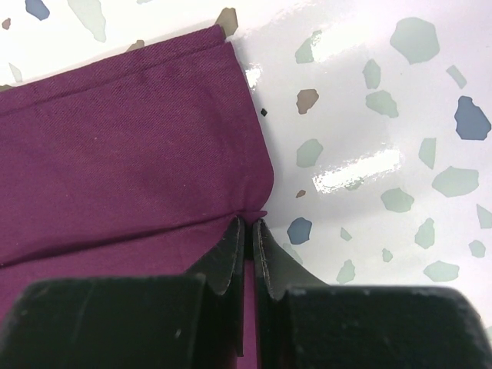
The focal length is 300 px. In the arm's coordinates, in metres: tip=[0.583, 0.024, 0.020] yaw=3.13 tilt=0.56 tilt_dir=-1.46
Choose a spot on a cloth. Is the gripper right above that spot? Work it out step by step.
Cloth: pixel (134, 153)
Going straight down, the gripper lands at: (249, 224)
Error right in the image ~ -0.052 m
Error up in the image ~ 0.036 m
Image right, in the arm's axes = (cos(yaw), sin(yaw)) = (cos(3.13), sin(3.13)) = (-1.000, 0.012)
Image up, in the arm's axes = (-sin(yaw), cos(yaw)) = (-0.012, -1.000)
Move = error right * image right + error up * image up = -0.052 * (-1.000, 0.012) + 0.036 * (-0.012, -1.000) = (0.052, -0.037) m
New position = tip + move = (0.583, 0.024) + (0.052, -0.037) = (0.635, -0.013) m
Distance to move = sqrt(0.052**2 + (-0.037)**2) = 0.064 m
Lined up (within 0.02 m)? 0.064 >= 0.02, so no
